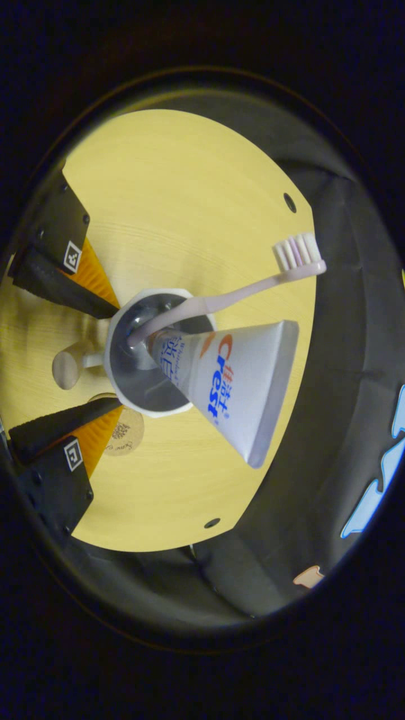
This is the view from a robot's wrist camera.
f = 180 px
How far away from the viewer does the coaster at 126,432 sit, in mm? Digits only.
211

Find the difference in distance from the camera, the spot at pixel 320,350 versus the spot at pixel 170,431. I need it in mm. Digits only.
146

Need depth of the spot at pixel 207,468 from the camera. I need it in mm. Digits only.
313

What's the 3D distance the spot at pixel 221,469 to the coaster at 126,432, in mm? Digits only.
250

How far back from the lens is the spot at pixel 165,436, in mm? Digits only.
249

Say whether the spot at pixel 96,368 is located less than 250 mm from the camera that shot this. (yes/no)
Yes

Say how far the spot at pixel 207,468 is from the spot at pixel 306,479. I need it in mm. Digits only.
355

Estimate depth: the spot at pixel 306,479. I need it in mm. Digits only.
338

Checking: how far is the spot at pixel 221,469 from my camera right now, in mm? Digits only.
335

